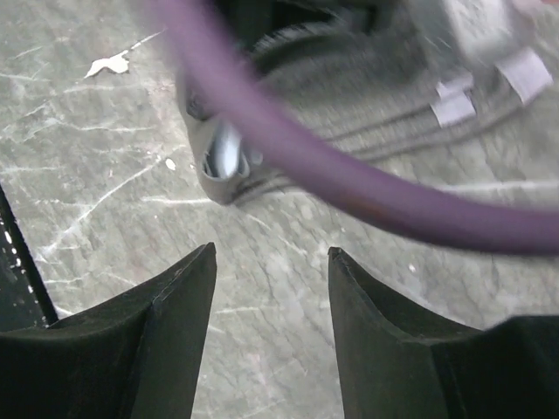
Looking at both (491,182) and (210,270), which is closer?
(210,270)

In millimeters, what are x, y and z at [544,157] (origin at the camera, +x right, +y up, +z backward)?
(152, 30, -214)

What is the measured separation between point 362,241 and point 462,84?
0.352ft

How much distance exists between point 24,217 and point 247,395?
211mm

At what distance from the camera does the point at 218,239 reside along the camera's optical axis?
0.256 m

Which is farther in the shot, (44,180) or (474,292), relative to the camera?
(44,180)

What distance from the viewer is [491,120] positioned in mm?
216

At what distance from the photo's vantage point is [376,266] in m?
0.237

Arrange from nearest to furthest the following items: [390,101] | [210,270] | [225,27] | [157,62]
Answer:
[210,270]
[225,27]
[390,101]
[157,62]

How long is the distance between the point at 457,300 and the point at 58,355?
0.753 feet

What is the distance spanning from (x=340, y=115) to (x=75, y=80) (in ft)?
0.631

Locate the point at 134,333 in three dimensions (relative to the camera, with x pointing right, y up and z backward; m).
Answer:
(-0.028, -0.024, -0.073)

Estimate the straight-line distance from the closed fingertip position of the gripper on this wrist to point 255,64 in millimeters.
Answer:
97

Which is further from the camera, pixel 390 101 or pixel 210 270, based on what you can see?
pixel 390 101

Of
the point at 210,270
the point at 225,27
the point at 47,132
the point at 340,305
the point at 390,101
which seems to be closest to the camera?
the point at 340,305

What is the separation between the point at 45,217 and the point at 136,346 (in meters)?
0.255

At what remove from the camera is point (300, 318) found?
24.9cm

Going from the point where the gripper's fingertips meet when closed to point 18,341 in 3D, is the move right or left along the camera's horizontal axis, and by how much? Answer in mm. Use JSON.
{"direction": "left", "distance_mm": 25}

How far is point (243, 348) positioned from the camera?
259 mm

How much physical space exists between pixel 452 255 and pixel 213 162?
0.500 ft

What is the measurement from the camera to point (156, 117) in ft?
0.850

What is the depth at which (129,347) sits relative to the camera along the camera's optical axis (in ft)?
0.232

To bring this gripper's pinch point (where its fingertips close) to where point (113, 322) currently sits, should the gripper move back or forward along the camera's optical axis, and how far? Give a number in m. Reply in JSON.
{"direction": "back", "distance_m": 0.073}

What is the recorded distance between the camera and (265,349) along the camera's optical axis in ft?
0.839

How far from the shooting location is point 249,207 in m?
0.251

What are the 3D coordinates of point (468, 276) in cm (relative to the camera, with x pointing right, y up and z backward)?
(11.4, -4.0, -22.7)

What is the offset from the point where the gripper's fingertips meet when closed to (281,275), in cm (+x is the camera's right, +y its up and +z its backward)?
(0.5, -2.5, -10.0)
